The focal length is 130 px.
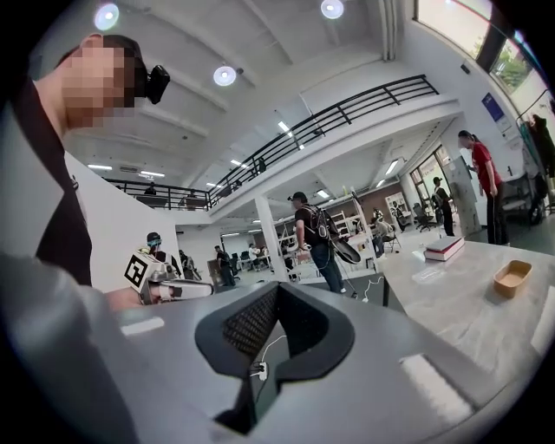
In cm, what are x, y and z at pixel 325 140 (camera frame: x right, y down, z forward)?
(89.6, -157.0, 231.5)

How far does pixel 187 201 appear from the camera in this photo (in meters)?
4.328

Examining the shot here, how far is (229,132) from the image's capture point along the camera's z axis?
4.155 meters

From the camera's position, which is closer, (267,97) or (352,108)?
(352,108)

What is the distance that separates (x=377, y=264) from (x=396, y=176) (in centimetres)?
417.9

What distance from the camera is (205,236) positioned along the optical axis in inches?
201.50

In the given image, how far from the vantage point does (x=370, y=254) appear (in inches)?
88.35

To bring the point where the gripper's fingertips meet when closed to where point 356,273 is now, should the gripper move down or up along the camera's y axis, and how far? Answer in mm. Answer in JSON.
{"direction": "down", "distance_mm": 1201}

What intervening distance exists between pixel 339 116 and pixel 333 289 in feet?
11.545

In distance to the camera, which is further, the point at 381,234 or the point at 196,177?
the point at 196,177

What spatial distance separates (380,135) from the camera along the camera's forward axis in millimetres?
1852

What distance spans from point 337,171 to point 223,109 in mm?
4624

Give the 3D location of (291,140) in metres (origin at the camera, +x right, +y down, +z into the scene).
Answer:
(0.298, -2.088, 3.213)

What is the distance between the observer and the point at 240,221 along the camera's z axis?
5.221 metres

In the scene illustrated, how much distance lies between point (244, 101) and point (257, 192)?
3450mm

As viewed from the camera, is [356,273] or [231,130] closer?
[356,273]

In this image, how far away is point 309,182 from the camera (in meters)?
4.085

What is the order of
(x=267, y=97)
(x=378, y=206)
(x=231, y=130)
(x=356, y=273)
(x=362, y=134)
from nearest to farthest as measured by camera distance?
(x=362, y=134), (x=356, y=273), (x=267, y=97), (x=231, y=130), (x=378, y=206)

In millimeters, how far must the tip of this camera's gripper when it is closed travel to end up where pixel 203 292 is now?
203

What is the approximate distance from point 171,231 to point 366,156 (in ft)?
16.418

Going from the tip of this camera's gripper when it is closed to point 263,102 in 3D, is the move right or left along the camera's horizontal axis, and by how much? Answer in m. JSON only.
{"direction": "left", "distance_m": 0.563}

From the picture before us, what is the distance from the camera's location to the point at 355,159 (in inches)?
122.39

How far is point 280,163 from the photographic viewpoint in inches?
111.99

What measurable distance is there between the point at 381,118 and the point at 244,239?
245.44 inches

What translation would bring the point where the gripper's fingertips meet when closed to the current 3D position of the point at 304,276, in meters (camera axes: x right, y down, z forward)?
(0.757, 1.738, 3.735)

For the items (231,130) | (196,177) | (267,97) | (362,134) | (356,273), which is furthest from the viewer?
(196,177)

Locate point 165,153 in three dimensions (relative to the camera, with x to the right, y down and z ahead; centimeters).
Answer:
(-501.3, -285.0, 423.9)
